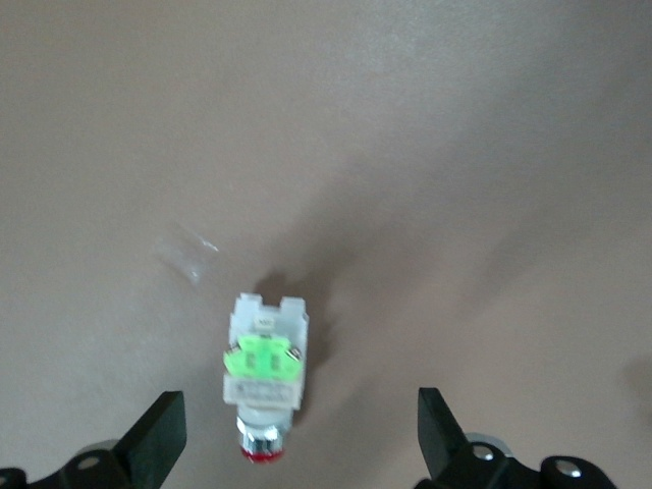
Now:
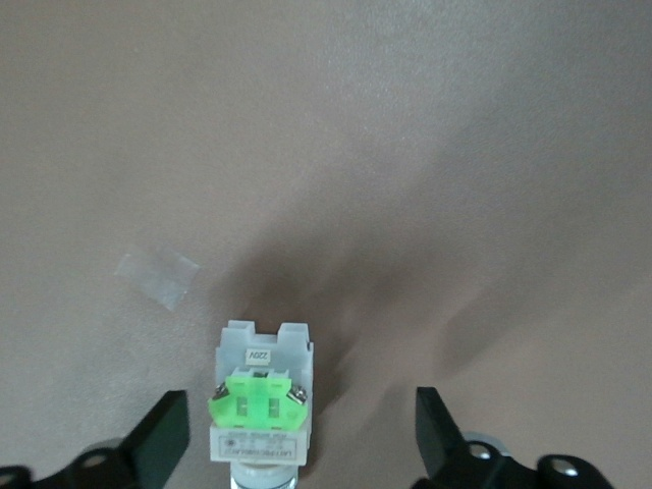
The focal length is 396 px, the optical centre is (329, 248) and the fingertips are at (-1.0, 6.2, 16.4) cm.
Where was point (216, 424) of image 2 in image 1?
[229, 373]
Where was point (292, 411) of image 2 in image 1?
[290, 365]
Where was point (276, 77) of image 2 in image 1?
[288, 101]
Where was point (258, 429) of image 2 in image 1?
[262, 379]
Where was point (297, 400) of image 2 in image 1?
[294, 358]
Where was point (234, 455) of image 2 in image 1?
[242, 399]
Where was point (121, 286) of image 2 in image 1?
[153, 263]
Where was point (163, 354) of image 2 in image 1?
[186, 319]
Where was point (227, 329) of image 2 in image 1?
[240, 300]
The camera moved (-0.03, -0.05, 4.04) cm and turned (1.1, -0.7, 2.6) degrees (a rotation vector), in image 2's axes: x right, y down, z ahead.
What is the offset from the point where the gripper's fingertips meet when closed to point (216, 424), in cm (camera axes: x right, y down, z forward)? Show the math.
Match in image 1: (229, 373)
Lens distortion: small
Corrected for the turn = (229, 373) rotated by (-1.1, 0.7, -2.6) degrees = (239, 385)
Parallax in y = 385 - 424 = -39 px
Pixels from centre = 385 - 248 = 137 px
Depth = (focal length * move down - pixels from centre * move ahead) / parallax = (396 * (-0.05) - 137 * 4.04) / (-39) = (-19.8 - 553.48) / (-39) = -573.28 / (-39) = 14.7 cm
Right of the camera = (x - centre x) * depth / focal length = (216 - 329) * 14.7 / 396 = -4.2 cm
Down from the camera = (y - centre y) * depth / focal length = (424 - 248) * 14.7 / 396 = 6.5 cm
From the fingertips = (right, down, depth) - fingertips = (-4.2, 6.5, 14.7) - (-1.0, 6.2, 16.4) = (-3.2, 0.3, -1.7) cm
Between the fingers? maybe
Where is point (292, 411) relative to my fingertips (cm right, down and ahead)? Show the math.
Match in image 1: (290, 365)
Lens distortion: small
Corrected for the turn = (290, 365) rotated by (-1.1, 0.7, -2.6) degrees = (300, 375)
Parallax in y = 375 - 411 = -36 px
Pixels from centre = 375 - 248 = 127 px
Depth = (focal length * move down - pixels from centre * move ahead) / parallax = (396 * (-0.05) - 127 * 4.04) / (-36) = (-19.8 - 513.08) / (-36) = -532.88 / (-36) = 14.8 cm
Right of the camera = (x - centre x) * depth / focal length = (292 - 329) * 14.8 / 396 = -1.4 cm
Down from the camera = (y - centre y) * depth / focal length = (411 - 248) * 14.8 / 396 = 6.1 cm
From the fingertips = (right, down, depth) - fingertips = (-1.4, 6.1, 14.8) - (-1.0, 6.2, 16.4) = (-0.4, -0.1, -1.6) cm
Between the fingers? yes
